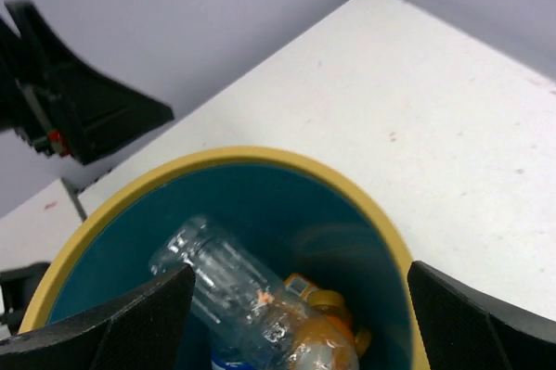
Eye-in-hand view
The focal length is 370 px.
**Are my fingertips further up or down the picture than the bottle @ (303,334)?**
up

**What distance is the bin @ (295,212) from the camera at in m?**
0.304

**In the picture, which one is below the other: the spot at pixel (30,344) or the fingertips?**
the spot at pixel (30,344)

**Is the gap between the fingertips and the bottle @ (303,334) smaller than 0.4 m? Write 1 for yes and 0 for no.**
1

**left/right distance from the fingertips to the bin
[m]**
left: 0.006

